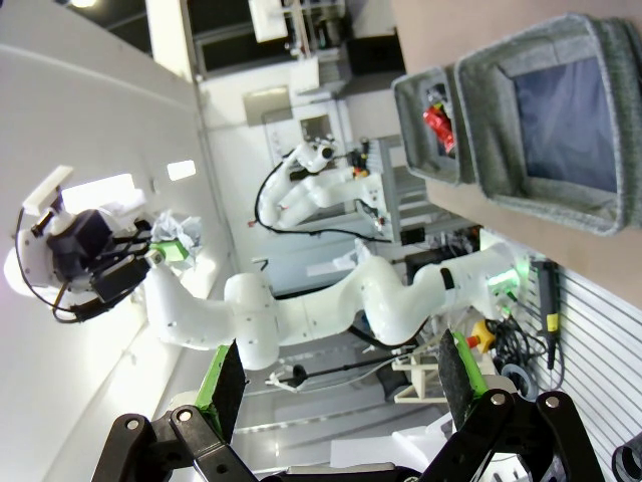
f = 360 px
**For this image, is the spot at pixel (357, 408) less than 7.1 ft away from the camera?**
no

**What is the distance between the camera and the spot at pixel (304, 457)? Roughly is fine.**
about 12 ft

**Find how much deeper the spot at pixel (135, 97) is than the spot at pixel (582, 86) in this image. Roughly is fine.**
about 9 ft

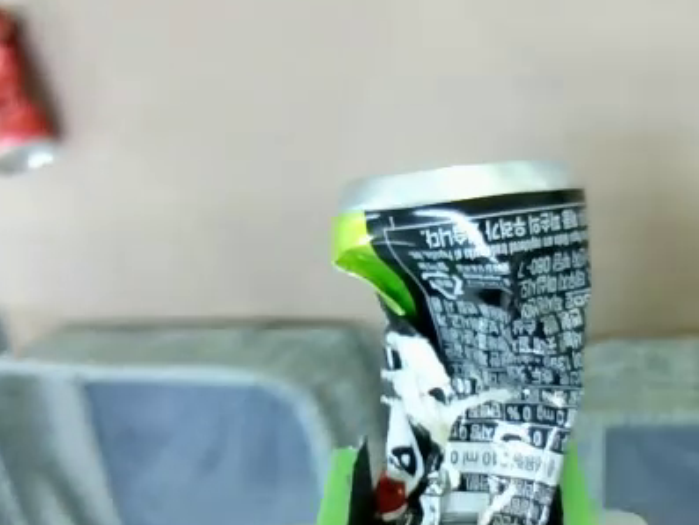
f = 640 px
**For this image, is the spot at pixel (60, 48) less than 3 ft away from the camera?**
yes

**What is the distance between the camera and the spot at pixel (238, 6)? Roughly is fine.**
about 1 ft

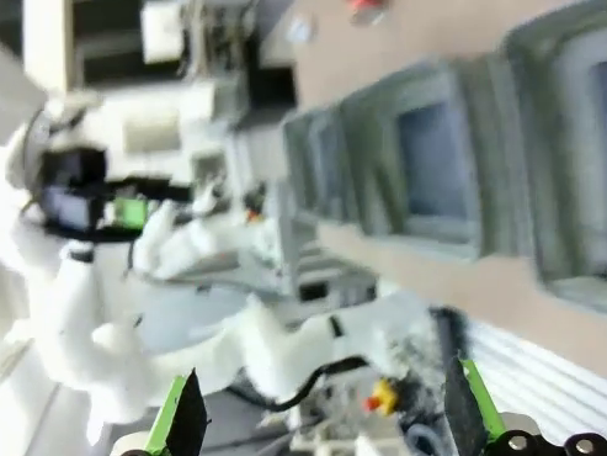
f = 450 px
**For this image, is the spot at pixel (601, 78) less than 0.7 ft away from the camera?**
no

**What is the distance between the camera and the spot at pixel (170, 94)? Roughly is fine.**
about 19 ft

